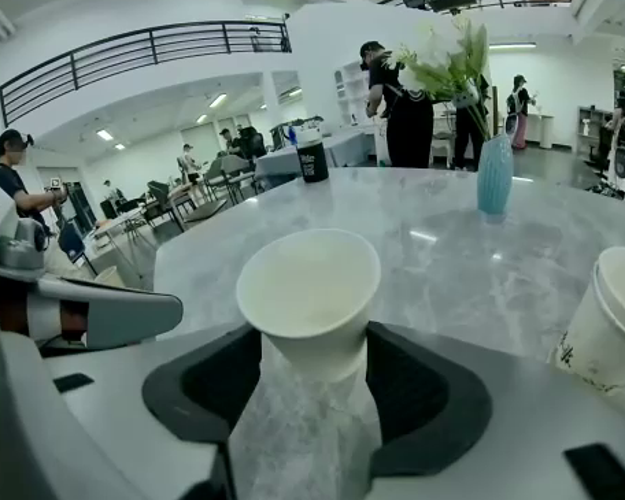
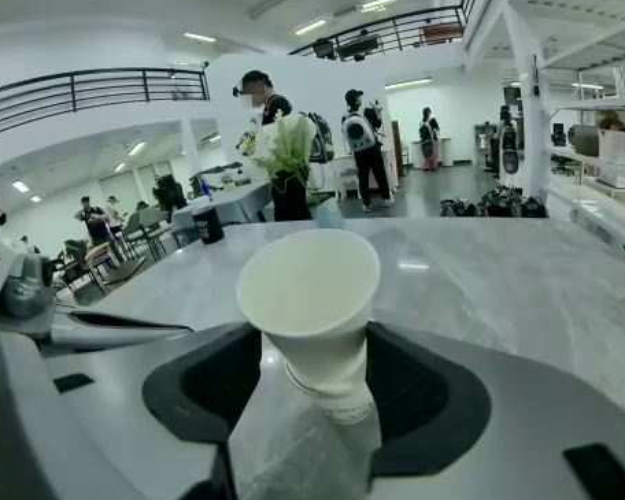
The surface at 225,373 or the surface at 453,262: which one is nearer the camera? the surface at 225,373
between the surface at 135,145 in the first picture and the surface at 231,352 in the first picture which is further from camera the surface at 135,145 in the first picture
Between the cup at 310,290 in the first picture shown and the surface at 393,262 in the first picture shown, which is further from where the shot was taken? the surface at 393,262 in the first picture shown
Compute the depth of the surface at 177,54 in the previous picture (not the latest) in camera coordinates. 237.4 centimetres
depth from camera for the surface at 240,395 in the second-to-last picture 7.8 centimetres
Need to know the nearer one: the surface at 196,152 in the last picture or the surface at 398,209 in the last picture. the surface at 398,209 in the last picture
